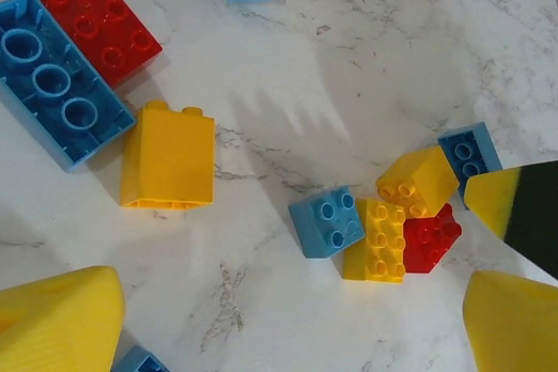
After the wrist spins the camera half a turn around its viewing axis, where would the yellow brick at (420,183) be relative to the blue oblong lego at (11,42): left or right?
(A) right
(B) left

B

If the yellow brick at (420,183) rolls and bumps the blue oblong lego at (11,42), does the blue oblong lego at (11,42) get pushed left or right as the camera sees it?
(A) left
(B) right

A

Suppose the gripper grabbed at its current spot and missed the yellow lego at (372,259); from the camera's view, was the yellow lego at (372,259) to the left or right of the miss?
(A) right
(B) left

A

With y pointing up, when moving the mouse from the yellow brick at (420,183) to the yellow lego at (372,259), is the vertical offset negative or positive?
(A) negative
(B) positive

A

